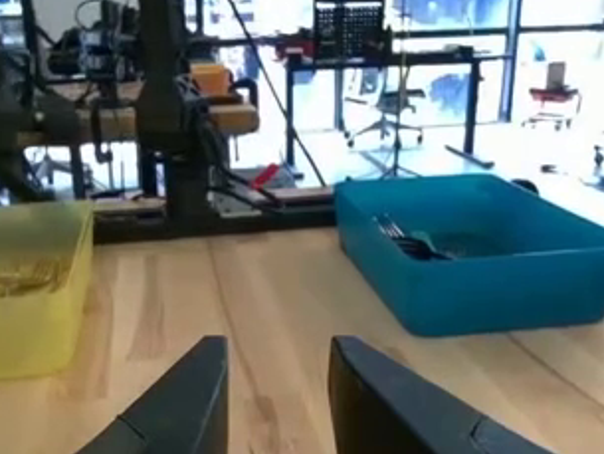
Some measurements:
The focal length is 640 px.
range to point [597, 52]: 3.99 metres
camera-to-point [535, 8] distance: 3.99 metres
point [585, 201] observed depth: 3.68 metres
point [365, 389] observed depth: 0.09 metres
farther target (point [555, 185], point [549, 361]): point [555, 185]
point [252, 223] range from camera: 0.76 metres
